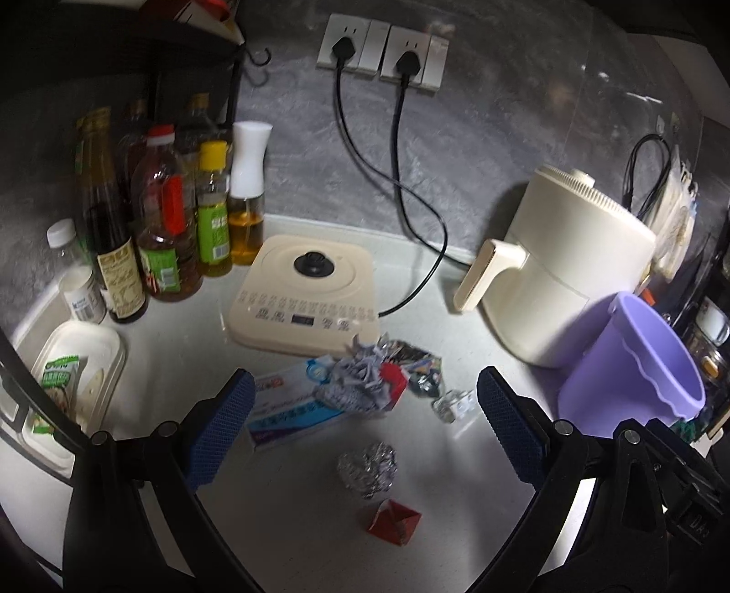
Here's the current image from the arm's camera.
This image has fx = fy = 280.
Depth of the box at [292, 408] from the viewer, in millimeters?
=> 221 mm
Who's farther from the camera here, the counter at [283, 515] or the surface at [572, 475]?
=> the counter at [283, 515]
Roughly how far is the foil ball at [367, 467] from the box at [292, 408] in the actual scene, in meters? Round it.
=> 0.08 m
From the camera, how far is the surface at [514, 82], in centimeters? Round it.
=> 30 cm
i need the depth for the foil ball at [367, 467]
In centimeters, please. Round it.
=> 18 cm
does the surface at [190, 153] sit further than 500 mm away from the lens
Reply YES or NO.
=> NO
